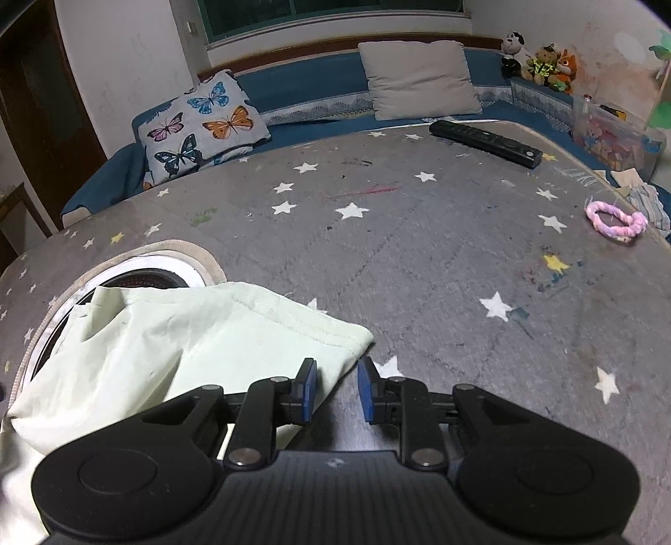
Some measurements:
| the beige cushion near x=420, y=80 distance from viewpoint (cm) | 130.1 |
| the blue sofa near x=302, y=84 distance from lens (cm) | 140.8 |
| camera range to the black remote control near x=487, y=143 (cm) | 33.8 |
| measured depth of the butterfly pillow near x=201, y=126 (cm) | 125.8 |
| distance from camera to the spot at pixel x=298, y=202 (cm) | 31.2 |
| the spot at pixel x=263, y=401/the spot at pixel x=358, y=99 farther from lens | spot at pixel x=358, y=99 |
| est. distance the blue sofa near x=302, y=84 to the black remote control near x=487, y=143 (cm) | 145.5 |
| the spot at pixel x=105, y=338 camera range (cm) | 19.6 |
